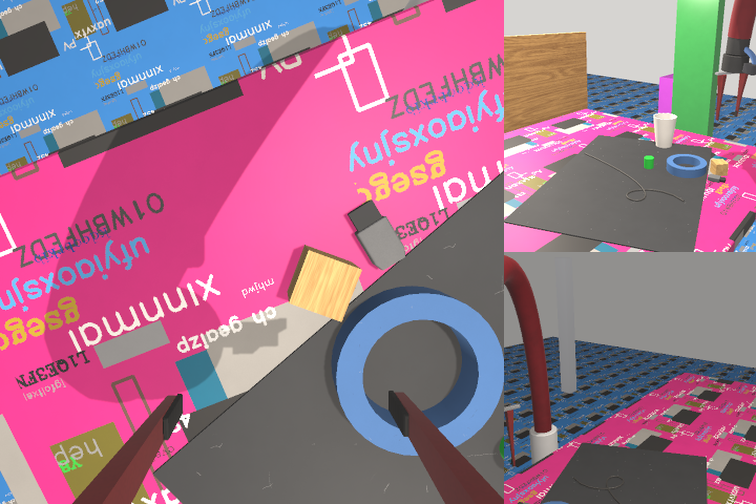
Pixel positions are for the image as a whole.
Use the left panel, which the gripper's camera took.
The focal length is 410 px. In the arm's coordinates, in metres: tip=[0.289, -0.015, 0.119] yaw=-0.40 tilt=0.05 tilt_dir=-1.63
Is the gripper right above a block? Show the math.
Block: at (323, 283)
Where the gripper would land: (280, 298)
Error right in the image ≈ 0.026 m
Error up in the image ≈ 0.018 m
Image right, in the arm's axes = (cos(yaw), sin(yaw)) = (cos(-0.40), sin(-0.40)) = (0.921, -0.389)
Image up, in the arm's axes = (-sin(yaw), cos(yaw)) = (0.389, 0.921)
Move = error right × image right + error up × image up = 0.026 × (0.921, -0.389) + 0.018 × (0.389, 0.921) = (0.031, 0.006) m
Target = tip + move = (0.289, -0.015) + (0.031, 0.006) = (0.320, -0.009) m
Distance to move = √(0.031² + 0.006²) = 0.032 m
Lined up (within 0.02 m)? 0.032 ≥ 0.02, so no
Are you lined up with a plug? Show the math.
Plug: at (377, 235)
Where the gripper would land: (280, 298)
Error right in the image ≈ 0.064 m
Error up in the image ≈ 0.044 m
Image right, in the arm's axes = (cos(yaw), sin(yaw)) = (cos(-0.40), sin(-0.40)) = (0.921, -0.389)
Image up, in the arm's axes = (-sin(yaw), cos(yaw)) = (0.389, 0.921)
Move = error right × image right + error up × image up = 0.064 × (0.921, -0.389) + 0.044 × (0.389, 0.921) = (0.076, 0.016) m
Target = tip + move = (0.289, -0.015) + (0.076, 0.016) = (0.365, 0.001) m
Distance to move = √(0.076² + 0.016²) = 0.078 m
Lined up (within 0.02 m)? 0.078 ≥ 0.02, so no
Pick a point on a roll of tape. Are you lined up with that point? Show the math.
Roll of tape: at (466, 391)
Where the gripper would land: (280, 298)
Error right in the image ≈ 0.125 m
Error up in the image ≈ -0.061 m
Image right, in the arm's axes = (cos(yaw), sin(yaw)) = (cos(-0.40), sin(-0.40)) = (0.921, -0.389)
Image up, in the arm's axes = (-sin(yaw), cos(yaw)) = (0.389, 0.921)
Move = error right × image right + error up × image up = 0.125 × (0.921, -0.389) + (-0.061) × (0.389, 0.921) = (0.091, -0.105) m
Target = tip + move = (0.289, -0.015) + (0.091, -0.105) = (0.380, -0.120) m
Distance to move = √(0.091² + (-0.105)²) = 0.139 m
Lined up (within 0.02 m)? 0.139 ≥ 0.02, so no
